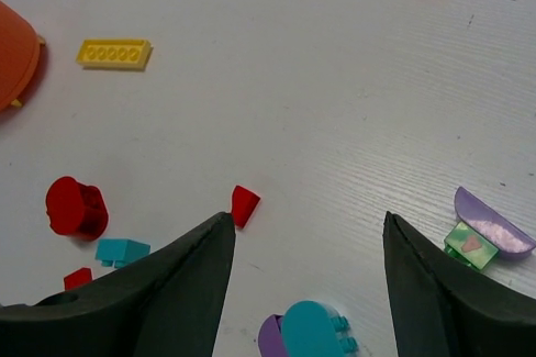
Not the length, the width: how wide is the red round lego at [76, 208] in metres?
0.059 m

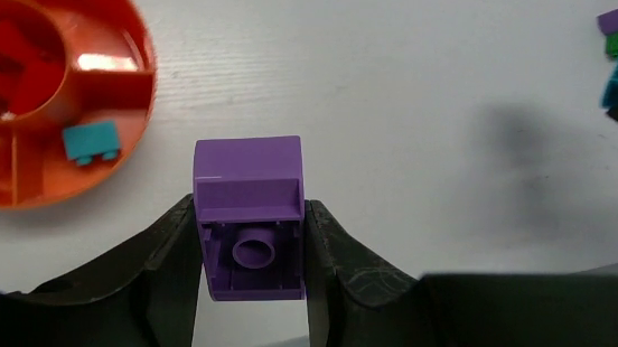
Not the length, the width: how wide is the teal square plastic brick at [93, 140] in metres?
0.021 m

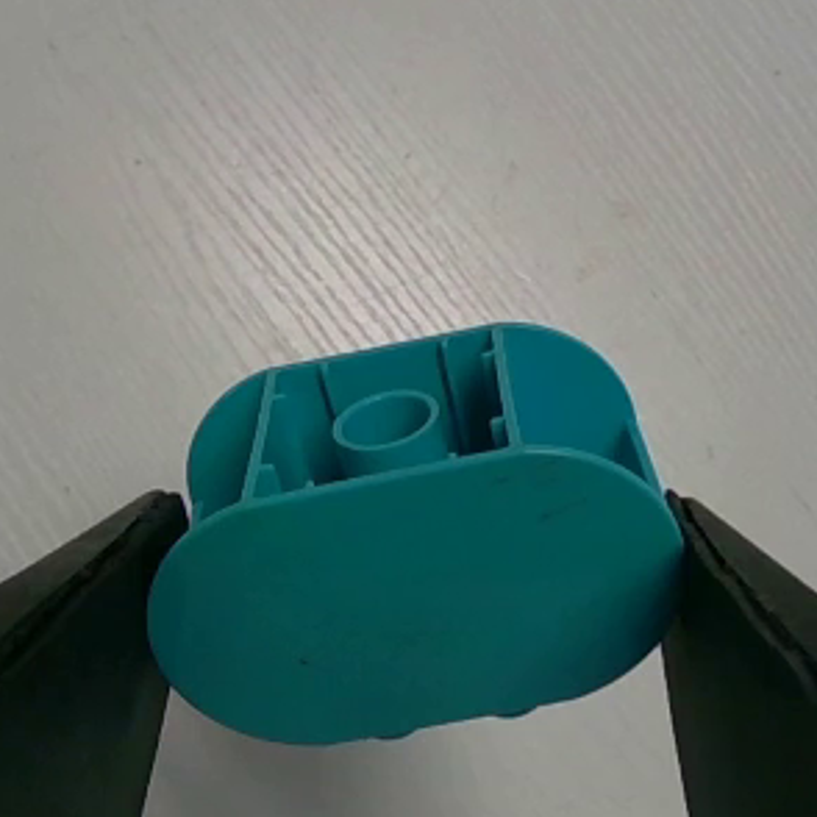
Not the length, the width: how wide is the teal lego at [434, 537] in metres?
0.057 m

